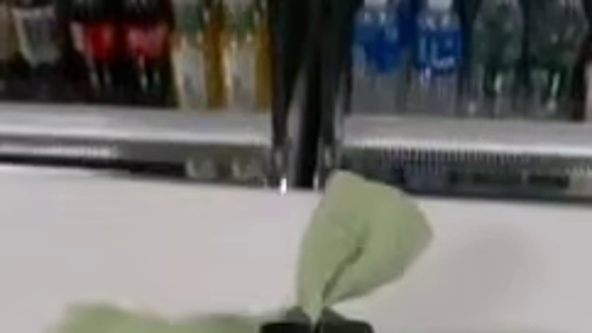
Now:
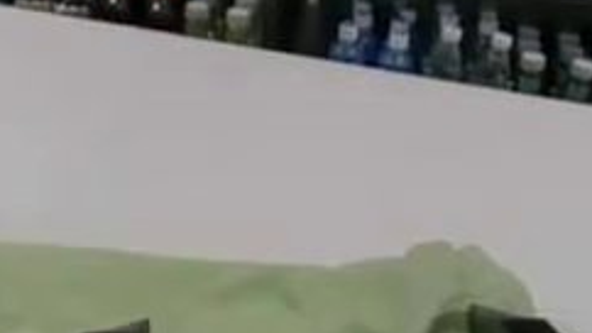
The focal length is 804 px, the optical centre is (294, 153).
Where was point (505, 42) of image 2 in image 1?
out of view
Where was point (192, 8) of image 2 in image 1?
out of view
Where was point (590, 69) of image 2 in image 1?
out of view
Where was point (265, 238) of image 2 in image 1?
out of view
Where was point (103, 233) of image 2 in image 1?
out of view
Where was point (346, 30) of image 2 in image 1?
out of view
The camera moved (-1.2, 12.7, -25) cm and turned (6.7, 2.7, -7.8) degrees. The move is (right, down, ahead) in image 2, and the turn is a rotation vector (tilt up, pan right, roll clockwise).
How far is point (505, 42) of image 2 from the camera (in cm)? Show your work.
Same point in image 1: out of view, so can't triangulate
Depth ≈ 128.1 cm
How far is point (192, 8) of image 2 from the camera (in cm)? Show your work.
Same point in image 1: out of view, so can't triangulate
Depth ≈ 134.0 cm
